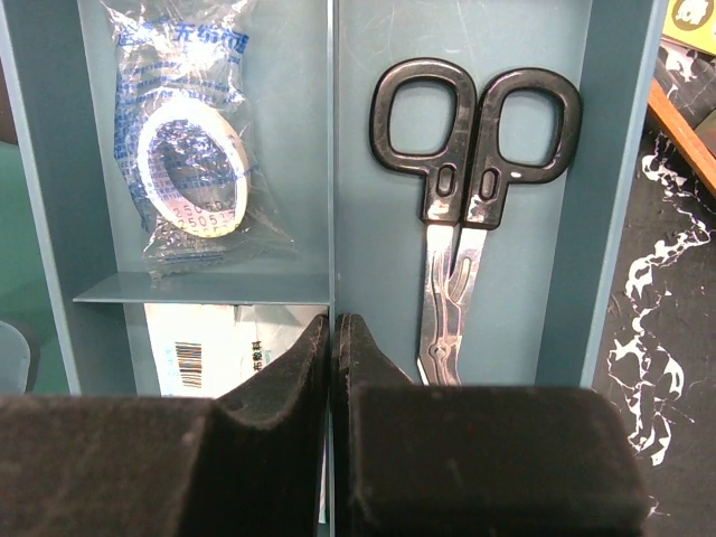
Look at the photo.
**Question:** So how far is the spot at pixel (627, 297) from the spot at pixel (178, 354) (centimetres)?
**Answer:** Around 28.6 centimetres, point to point.

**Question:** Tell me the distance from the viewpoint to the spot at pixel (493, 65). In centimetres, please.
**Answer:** I'd say 12.5 centimetres.

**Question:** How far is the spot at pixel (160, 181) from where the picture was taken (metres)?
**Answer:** Looks like 0.120 metres.

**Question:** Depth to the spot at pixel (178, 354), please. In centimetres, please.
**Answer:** The camera is 14.2 centimetres from the spot at pixel (178, 354).

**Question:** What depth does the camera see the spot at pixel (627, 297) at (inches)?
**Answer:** 11.7 inches.

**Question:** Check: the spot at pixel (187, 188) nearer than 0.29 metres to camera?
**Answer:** yes

